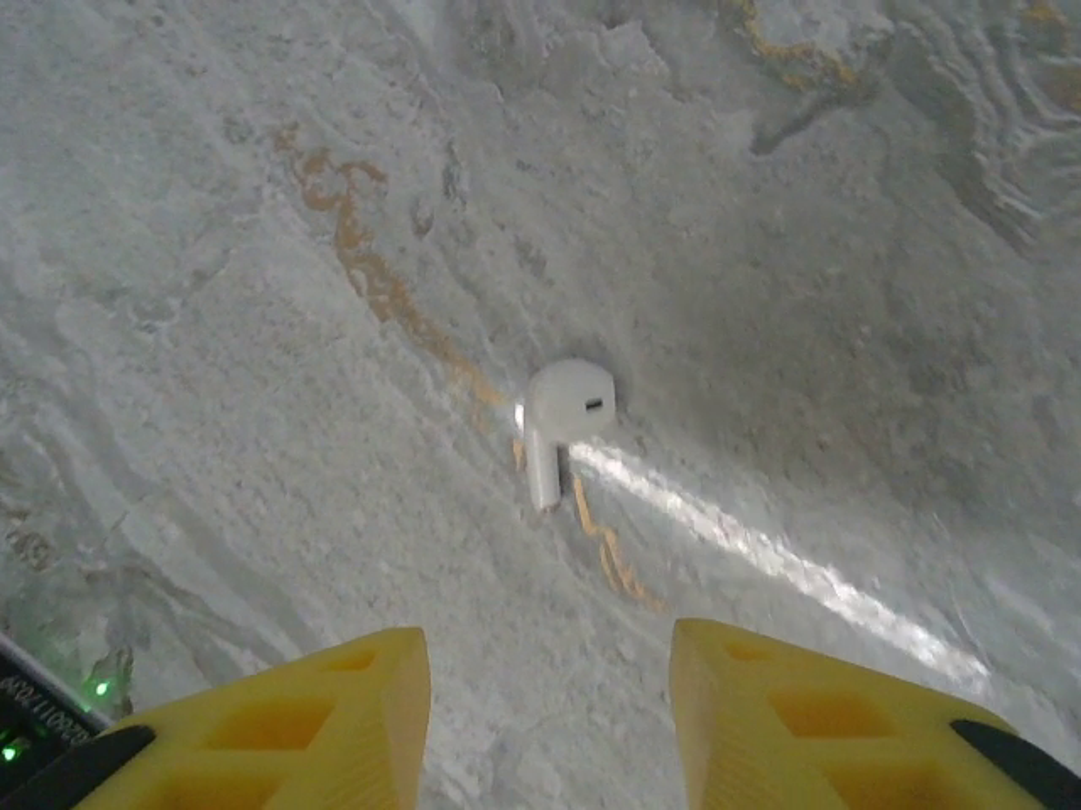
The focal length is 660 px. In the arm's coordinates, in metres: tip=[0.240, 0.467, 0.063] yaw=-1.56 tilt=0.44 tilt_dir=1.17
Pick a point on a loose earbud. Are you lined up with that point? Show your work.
Loose earbud: pixel (558, 426)
Spot straight below the gripper: (634, 528)
Gap right in the picture ~ -0.012 m
Gap up in the picture ~ 0.023 m
Picture right, in the arm's axes = (cos(yaw), sin(yaw)) = (cos(-1.56), sin(-1.56)) = (0.011, -1.000)
Picture up, in the arm's axes = (-sin(yaw), cos(yaw)) = (1.000, 0.011)
Move = gap right * picture right + gap up * picture up = -0.012 * (0.011, -1.000) + 0.023 * (1.000, 0.011) = (0.023, 0.012) m
Target = tip + move = (0.240, 0.467) + (0.023, 0.012) = (0.263, 0.479) m
Length of the move = sqrt(0.023**2 + 0.012**2) = 0.026 m
Lined up (within 0.02 m)? 0.026 >= 0.02, so no
